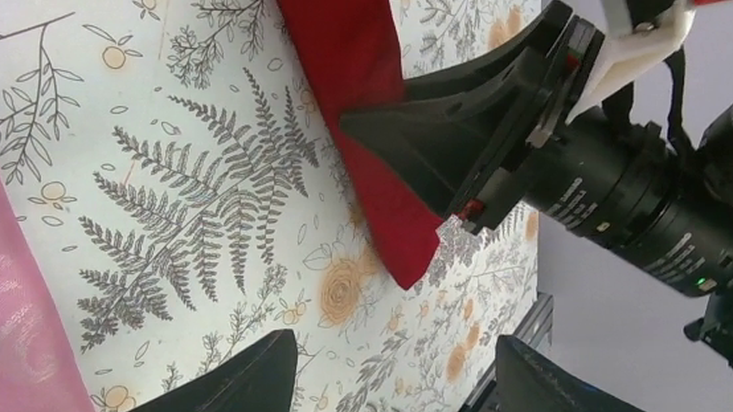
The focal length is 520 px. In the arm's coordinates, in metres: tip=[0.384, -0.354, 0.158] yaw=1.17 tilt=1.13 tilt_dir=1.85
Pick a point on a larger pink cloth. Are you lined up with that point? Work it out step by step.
Larger pink cloth: at (36, 398)
Going straight down, the gripper lands at: (124, 276)
Gap right in the picture ≈ -0.044 m
Gap up in the picture ≈ -0.034 m
Picture right, in the arm's axes = (cos(yaw), sin(yaw)) = (cos(1.17), sin(1.17)) = (0.390, 0.921)
Picture up, in the arm's axes = (-sin(yaw), cos(yaw)) = (-0.921, 0.390)
Move = gap right * picture right + gap up * picture up = -0.044 * (0.390, 0.921) + (-0.034) * (-0.921, 0.390) = (0.014, -0.054) m
Goal = tip + move = (0.384, -0.354) + (0.014, -0.054) = (0.398, -0.408) m
Distance to move = sqrt(0.014^2 + (-0.054)^2) = 0.056 m
Lined up (within 0.02 m)? 0.056 >= 0.02, so no
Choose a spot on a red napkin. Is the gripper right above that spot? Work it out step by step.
Red napkin: at (334, 0)
Going straight down, the gripper lands at: (124, 276)
Gap right in the picture ≈ 0.099 m
Gap up in the picture ≈ 0.120 m
Picture right, in the arm's axes = (cos(yaw), sin(yaw)) = (cos(1.17), sin(1.17)) = (0.390, 0.921)
Picture up, in the arm's axes = (-sin(yaw), cos(yaw)) = (-0.921, 0.390)
Move = gap right * picture right + gap up * picture up = 0.099 * (0.390, 0.921) + 0.120 * (-0.921, 0.390) = (-0.072, 0.138) m
Goal = tip + move = (0.384, -0.354) + (-0.072, 0.138) = (0.312, -0.216) m
Distance to move = sqrt((-0.072)^2 + 0.138^2) = 0.156 m
Lined up (within 0.02 m)? 0.156 >= 0.02, so no
